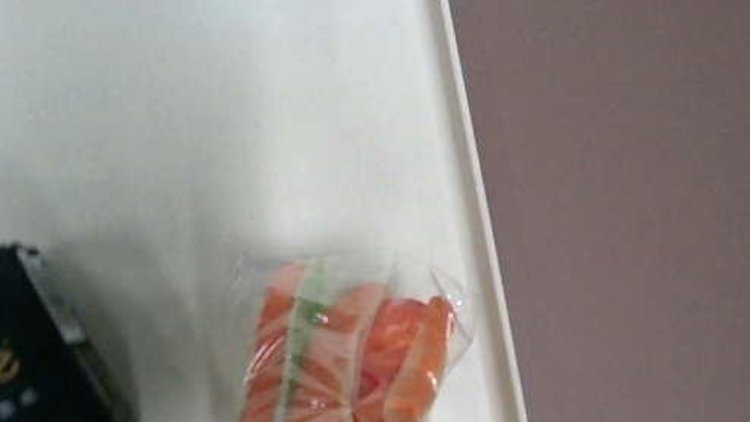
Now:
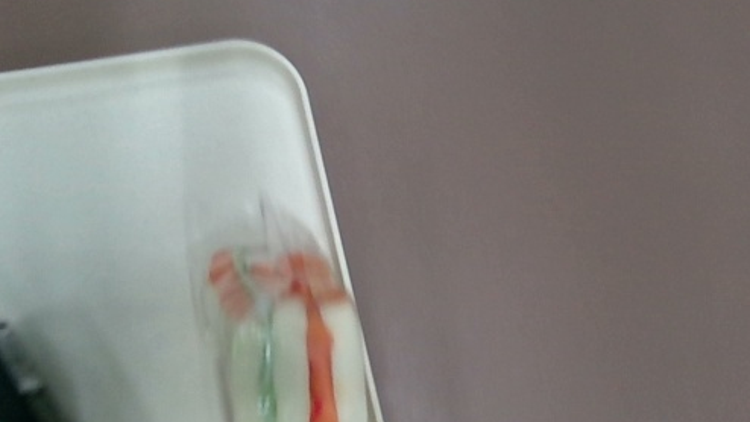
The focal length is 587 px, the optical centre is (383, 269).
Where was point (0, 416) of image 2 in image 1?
[36, 377]
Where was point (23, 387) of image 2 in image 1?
[66, 338]
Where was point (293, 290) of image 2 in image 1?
moved
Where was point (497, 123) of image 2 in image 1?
[663, 34]
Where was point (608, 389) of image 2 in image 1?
out of view
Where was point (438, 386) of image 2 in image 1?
[582, 359]
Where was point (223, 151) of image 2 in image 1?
[328, 39]
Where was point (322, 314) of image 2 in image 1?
moved
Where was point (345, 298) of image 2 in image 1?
moved
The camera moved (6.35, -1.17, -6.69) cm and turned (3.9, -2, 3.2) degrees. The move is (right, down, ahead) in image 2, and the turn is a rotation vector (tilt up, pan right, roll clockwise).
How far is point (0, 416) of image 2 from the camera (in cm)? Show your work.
Match in image 1: (36, 377)
Lens distortion: small
With the camera's turn undone = (36, 377) rotated by (-3.9, 2, -3.2) degrees = (65, 435)
Parallax in x = 65 - 0 = 65 px
Pixels from centre = 65 - 383 = -318 px
Depth = (focal length × move right - pixels from centre × move ahead) / parallax = (587 × 6.35 - (-318) × (-6.69)) / 65 = (3727.45 - 2127.42) / 65 = 1600.03 / 65 = 24.6 cm
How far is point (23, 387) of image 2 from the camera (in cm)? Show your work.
Match in image 1: (66, 338)
Lens distortion: small
With the camera's turn undone = (66, 338) rotated by (-3.9, 2, -3.2) degrees = (94, 394)
Parallax in x = 94 - 23 = 71 px
Pixels from centre = 94 - 383 = -289 px
Depth = (focal length × move right - pixels from centre × move ahead) / parallax = (587 × 6.35 - (-289) × (-6.69)) / 71 = (3727.45 - 1933.41) / 71 = 1794.04 / 71 = 25.3 cm
